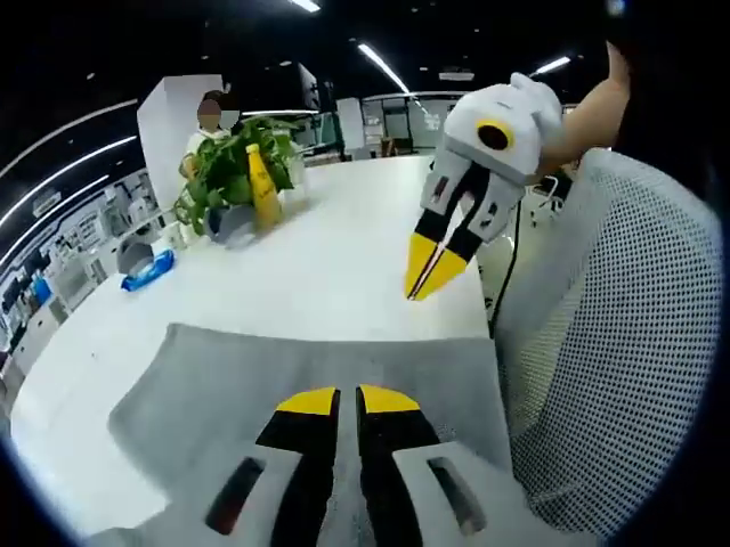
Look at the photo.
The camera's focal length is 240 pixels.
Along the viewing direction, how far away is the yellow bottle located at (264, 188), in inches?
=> Somewhere near 20.5 in.
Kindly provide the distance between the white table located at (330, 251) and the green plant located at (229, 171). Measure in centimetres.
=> Around 35.0 cm, point to point.
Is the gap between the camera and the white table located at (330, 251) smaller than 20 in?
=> Yes
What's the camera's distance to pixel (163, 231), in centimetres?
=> Depth: 54.8 cm.
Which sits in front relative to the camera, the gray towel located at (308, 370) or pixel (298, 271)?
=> Pretty sure it's the gray towel located at (308, 370).
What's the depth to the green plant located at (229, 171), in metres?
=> Its depth is about 0.485 m.
